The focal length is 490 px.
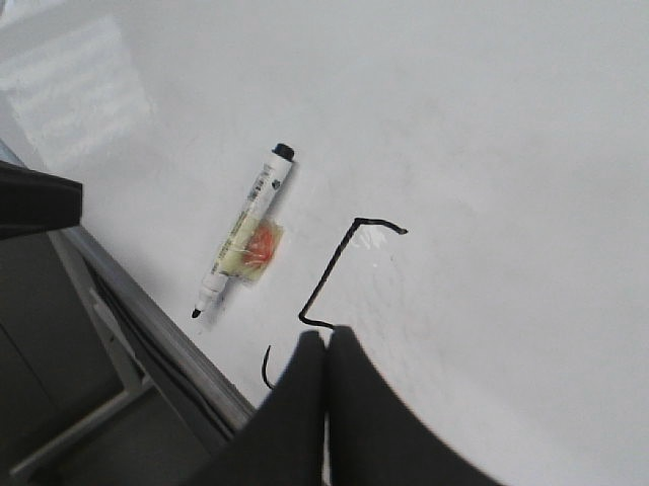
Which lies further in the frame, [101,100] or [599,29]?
[101,100]

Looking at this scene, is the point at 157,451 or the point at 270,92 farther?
the point at 157,451

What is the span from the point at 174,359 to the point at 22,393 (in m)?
0.949

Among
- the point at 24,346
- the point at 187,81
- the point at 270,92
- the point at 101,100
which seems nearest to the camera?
the point at 270,92

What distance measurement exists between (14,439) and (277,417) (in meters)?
1.375

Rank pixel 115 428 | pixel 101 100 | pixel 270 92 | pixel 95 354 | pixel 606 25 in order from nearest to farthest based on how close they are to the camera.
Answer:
1. pixel 606 25
2. pixel 270 92
3. pixel 101 100
4. pixel 95 354
5. pixel 115 428

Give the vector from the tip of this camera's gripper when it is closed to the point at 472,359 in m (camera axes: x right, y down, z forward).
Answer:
(0.072, 0.033, 0.135)

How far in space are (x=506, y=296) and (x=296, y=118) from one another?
182mm

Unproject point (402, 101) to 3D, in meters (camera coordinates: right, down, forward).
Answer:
(0.044, -0.078, 0.295)

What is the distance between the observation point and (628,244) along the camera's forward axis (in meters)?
0.219

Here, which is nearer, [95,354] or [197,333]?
[197,333]

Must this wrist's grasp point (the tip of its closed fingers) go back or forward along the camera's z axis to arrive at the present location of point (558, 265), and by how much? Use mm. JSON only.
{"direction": "forward", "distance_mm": 117}

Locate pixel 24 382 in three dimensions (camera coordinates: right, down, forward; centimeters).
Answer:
(-65.6, 32.4, 108.2)

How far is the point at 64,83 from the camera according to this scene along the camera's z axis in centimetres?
53.3

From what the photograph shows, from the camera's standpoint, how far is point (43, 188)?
0.877 ft

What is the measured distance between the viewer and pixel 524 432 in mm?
233

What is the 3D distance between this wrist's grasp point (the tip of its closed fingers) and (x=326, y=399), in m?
0.027

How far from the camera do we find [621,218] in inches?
8.76

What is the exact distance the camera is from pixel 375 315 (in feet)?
0.944

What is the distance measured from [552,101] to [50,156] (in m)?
0.492

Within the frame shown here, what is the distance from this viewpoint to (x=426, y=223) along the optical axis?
0.276 metres

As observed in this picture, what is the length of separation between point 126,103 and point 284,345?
11.27 inches

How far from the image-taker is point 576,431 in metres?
0.221

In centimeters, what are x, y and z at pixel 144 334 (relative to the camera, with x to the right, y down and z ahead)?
(-15.1, 8.4, 40.8)

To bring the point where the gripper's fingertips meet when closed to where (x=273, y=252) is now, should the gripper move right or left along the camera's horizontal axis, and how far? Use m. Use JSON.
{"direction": "left", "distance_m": 0.038}

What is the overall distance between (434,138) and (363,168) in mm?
48

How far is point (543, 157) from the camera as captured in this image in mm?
245
